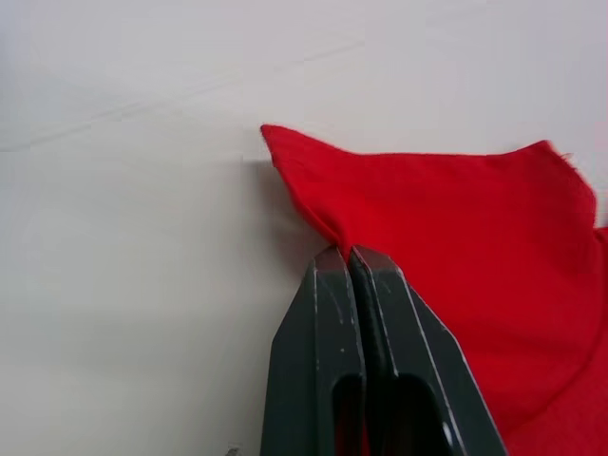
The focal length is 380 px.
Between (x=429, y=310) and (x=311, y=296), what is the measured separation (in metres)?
0.021

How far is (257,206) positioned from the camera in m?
0.115

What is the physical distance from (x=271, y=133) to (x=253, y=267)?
0.047 meters

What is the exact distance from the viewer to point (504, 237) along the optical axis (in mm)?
119

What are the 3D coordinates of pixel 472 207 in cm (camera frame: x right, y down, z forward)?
(5.5, -0.6, 12.2)

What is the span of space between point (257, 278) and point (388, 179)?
0.052 metres

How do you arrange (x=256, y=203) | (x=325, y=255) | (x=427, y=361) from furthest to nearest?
(x=256, y=203) → (x=325, y=255) → (x=427, y=361)

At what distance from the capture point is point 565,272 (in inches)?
4.40

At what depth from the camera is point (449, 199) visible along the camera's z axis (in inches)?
4.78

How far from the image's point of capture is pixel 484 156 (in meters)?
0.129

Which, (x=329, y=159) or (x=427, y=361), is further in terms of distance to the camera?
(x=329, y=159)

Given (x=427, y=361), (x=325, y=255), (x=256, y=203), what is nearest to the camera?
(x=427, y=361)

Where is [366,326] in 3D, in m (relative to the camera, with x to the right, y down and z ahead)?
(0.011, 0.017, 0.066)

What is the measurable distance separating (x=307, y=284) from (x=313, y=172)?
53 mm

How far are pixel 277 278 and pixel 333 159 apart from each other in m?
0.043

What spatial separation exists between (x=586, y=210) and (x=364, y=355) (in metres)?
0.100

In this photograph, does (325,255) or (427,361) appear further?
(325,255)

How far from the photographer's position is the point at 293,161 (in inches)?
4.63

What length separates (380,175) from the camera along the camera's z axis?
0.120 m

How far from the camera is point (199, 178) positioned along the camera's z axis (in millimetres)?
117

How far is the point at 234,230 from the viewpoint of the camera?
110 millimetres

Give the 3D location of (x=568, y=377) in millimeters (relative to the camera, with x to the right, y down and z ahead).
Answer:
(66, 37, 92)

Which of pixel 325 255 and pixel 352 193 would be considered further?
pixel 352 193
